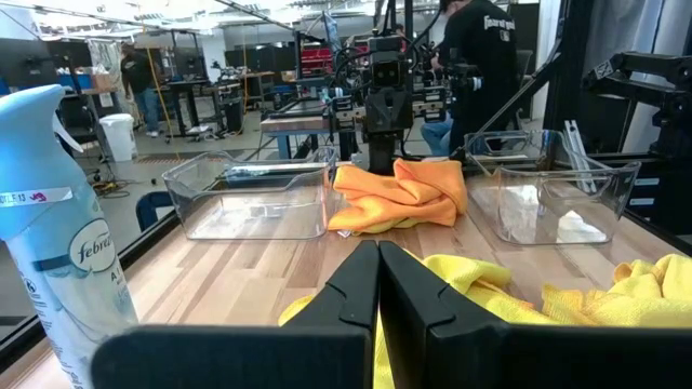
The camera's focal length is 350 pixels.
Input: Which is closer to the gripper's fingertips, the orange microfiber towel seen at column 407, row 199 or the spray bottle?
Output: spray bottle
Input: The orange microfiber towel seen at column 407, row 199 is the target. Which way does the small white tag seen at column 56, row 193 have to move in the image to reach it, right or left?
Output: right
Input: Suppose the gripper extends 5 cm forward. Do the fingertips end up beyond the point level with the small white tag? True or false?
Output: False
